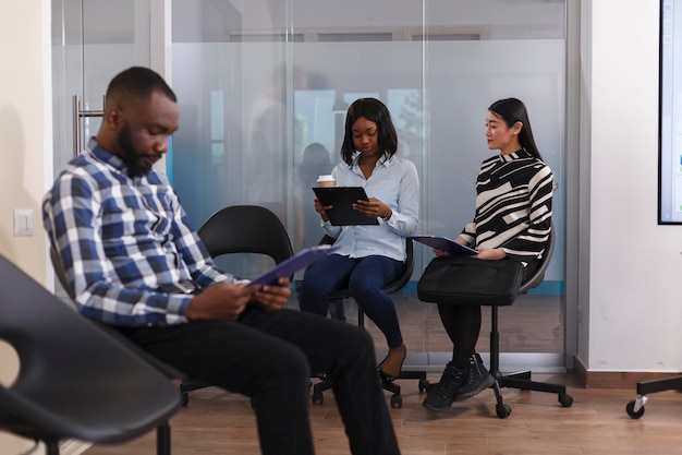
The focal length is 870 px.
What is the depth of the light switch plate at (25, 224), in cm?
268.8
